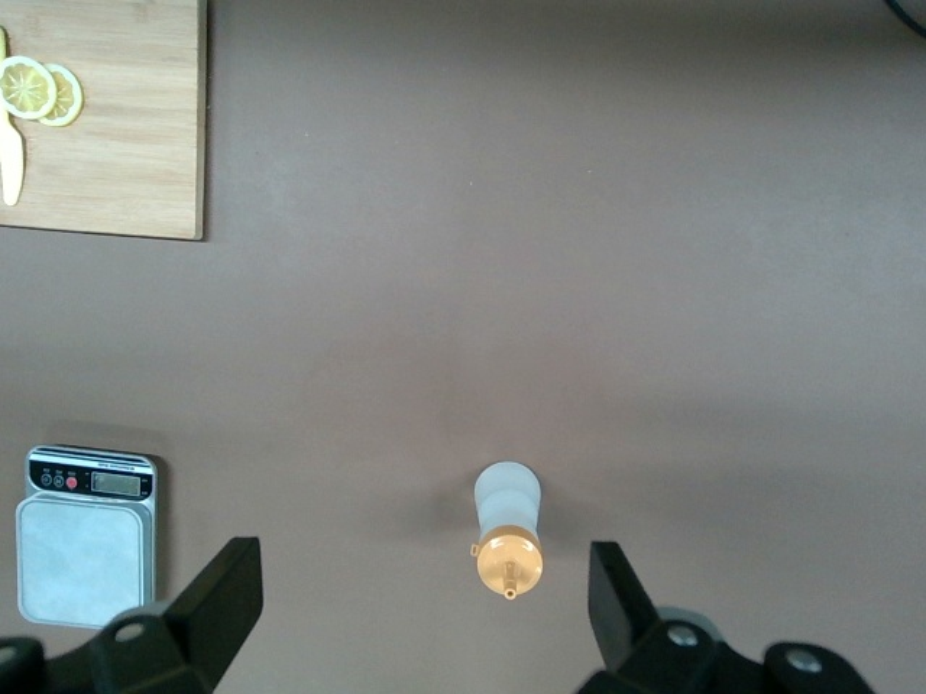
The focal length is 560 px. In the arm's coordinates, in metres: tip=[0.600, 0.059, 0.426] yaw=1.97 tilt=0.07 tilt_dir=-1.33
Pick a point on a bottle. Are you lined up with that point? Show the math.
Bottle: at (507, 528)
Spot straight below the gripper: (479, 363)
Gap right in the image ≈ 0.026 m
Gap up in the image ≈ -0.121 m
Image right, in the arm's axes = (cos(yaw), sin(yaw)) = (cos(1.97), sin(1.97)) = (-0.389, 0.921)
Image up, in the arm's axes = (-sin(yaw), cos(yaw)) = (-0.921, -0.389)
Move = gap right × image right + gap up × image up = 0.026 × (-0.389, 0.921) + (-0.121) × (-0.921, -0.389) = (0.101, 0.071) m
Target = tip + move = (0.600, 0.059) + (0.101, 0.071) = (0.701, 0.130) m
Length of the move = √(0.101² + 0.071²) = 0.123 m
Lined up (within 0.02 m)? 0.123 ≥ 0.02, so no
